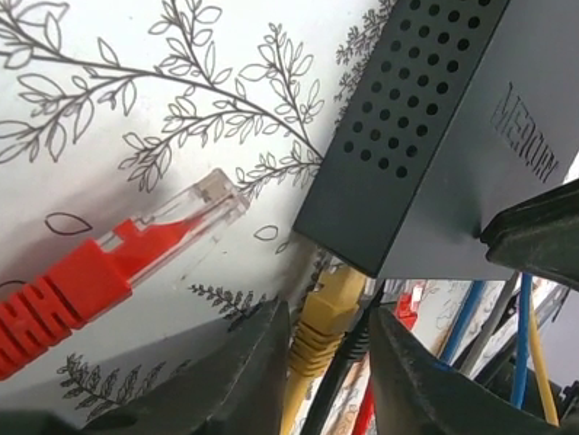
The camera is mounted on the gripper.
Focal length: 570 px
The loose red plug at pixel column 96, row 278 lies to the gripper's left.
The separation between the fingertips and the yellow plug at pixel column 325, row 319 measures 0.2 cm.
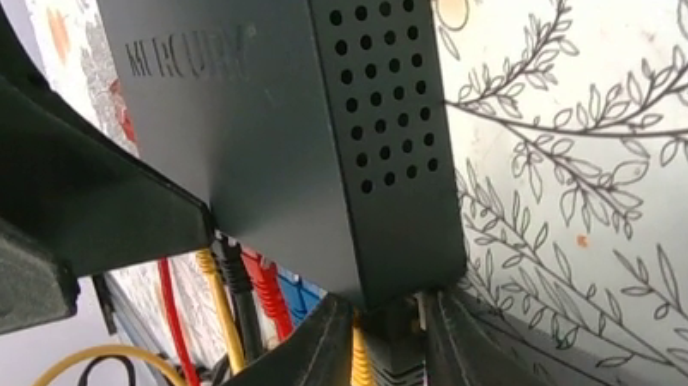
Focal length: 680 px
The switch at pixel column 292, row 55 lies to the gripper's left.
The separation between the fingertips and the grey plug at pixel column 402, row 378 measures 1.7 cm.
